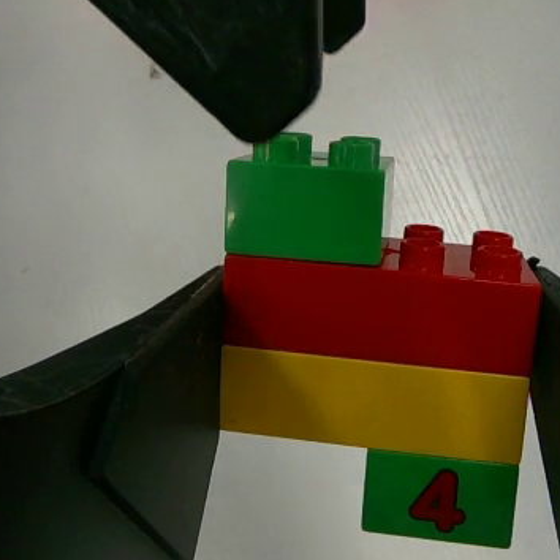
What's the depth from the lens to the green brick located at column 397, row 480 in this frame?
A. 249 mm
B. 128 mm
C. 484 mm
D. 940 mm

B. 128 mm

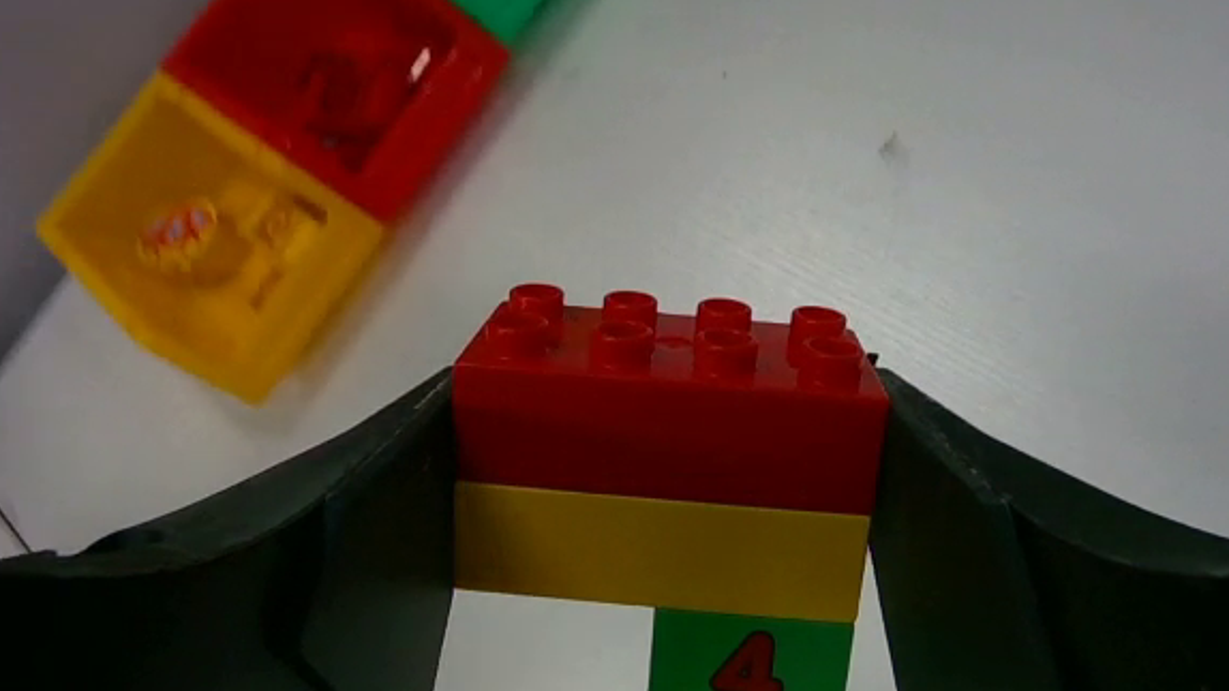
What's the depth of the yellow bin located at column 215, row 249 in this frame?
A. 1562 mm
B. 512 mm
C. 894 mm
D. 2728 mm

B. 512 mm

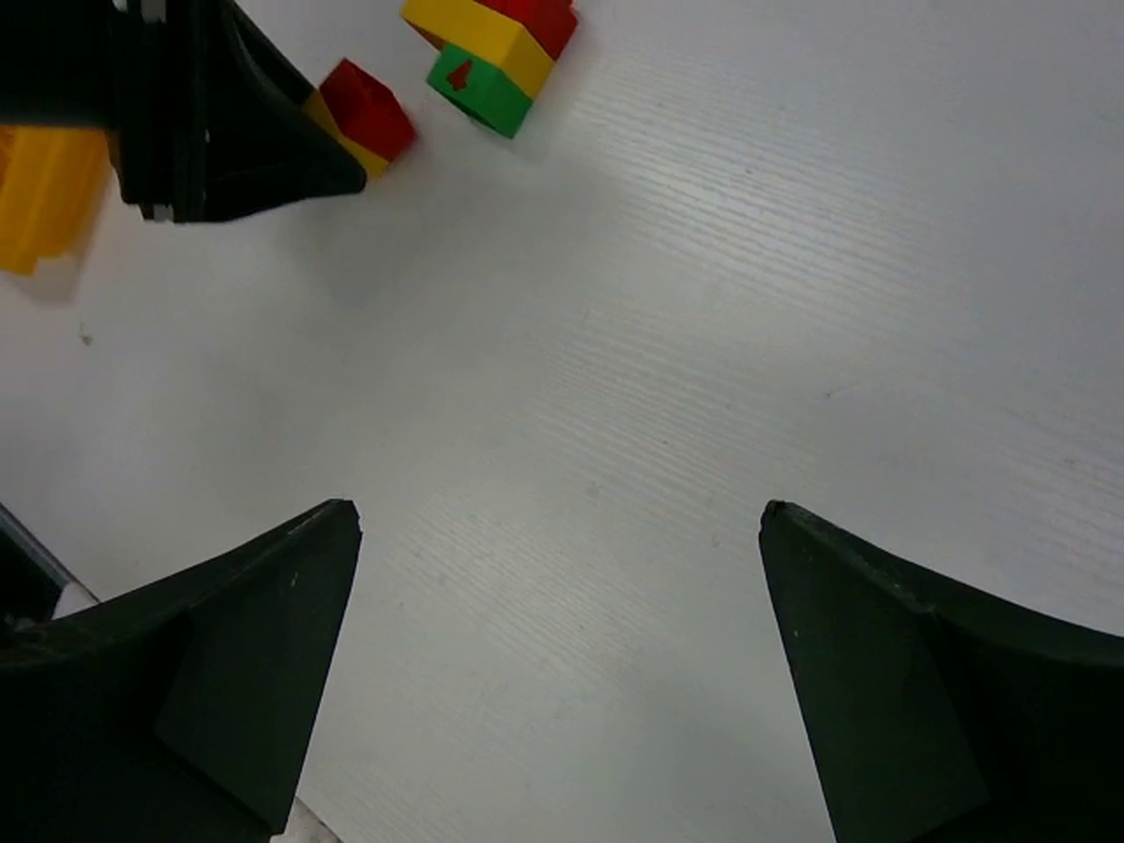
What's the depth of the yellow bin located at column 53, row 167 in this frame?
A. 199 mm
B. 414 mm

B. 414 mm

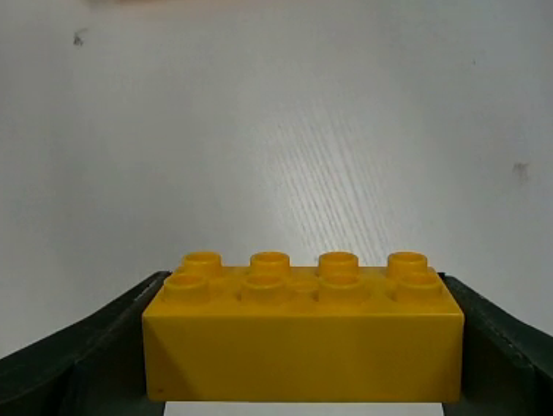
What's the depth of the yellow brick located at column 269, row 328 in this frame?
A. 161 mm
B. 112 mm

B. 112 mm

